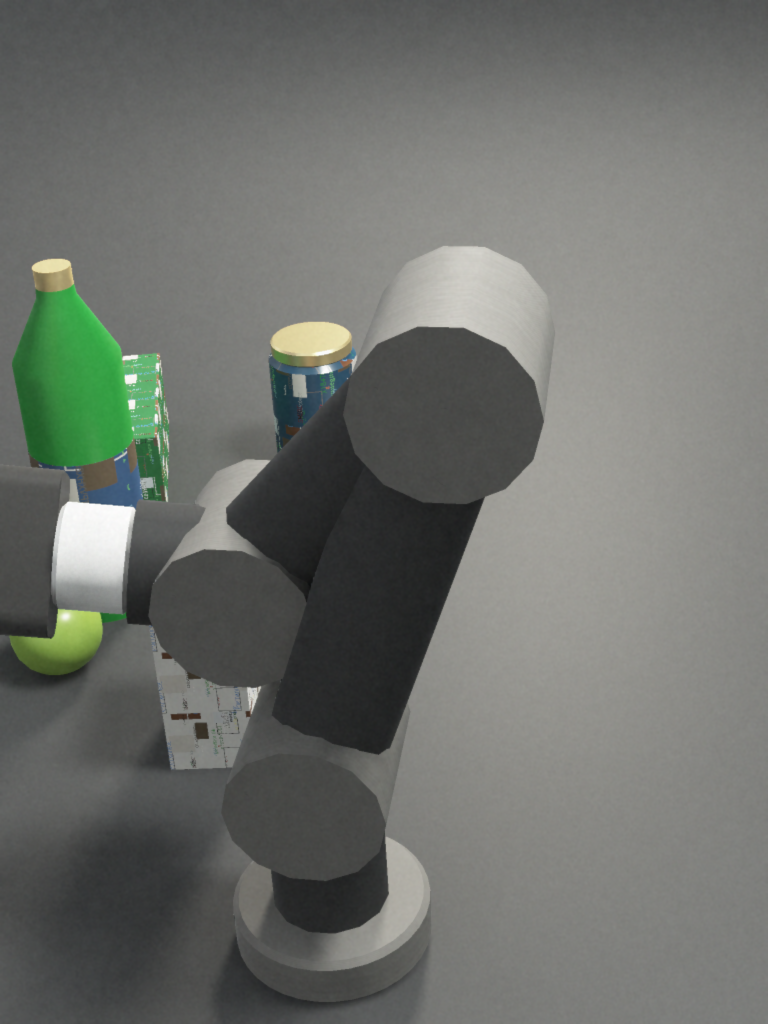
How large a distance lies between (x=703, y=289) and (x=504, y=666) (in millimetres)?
828

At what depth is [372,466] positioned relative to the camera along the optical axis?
0.75m

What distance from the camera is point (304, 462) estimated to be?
808mm

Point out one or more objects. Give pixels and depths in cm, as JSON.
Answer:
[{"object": "box", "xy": [149, 422], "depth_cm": 145.0}]

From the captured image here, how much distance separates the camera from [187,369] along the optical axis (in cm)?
175.5

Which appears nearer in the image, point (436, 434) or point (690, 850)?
point (436, 434)

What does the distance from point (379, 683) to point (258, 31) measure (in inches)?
104.11

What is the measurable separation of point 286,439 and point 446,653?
1.133 ft

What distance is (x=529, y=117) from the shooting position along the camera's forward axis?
2.57 metres

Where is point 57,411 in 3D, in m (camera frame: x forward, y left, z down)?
(1.207, 0.261, -0.080)

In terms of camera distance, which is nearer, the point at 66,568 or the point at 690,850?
the point at 66,568

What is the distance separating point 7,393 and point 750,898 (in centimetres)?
106.2

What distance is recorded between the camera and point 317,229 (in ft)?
7.03

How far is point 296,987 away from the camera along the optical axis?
93.1 cm

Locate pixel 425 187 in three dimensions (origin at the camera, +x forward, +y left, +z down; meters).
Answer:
(2.278, -0.062, -0.489)

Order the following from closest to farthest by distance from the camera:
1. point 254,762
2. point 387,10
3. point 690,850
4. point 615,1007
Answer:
1. point 254,762
2. point 615,1007
3. point 690,850
4. point 387,10

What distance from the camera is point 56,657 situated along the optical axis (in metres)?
1.21

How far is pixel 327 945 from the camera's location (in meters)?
0.93
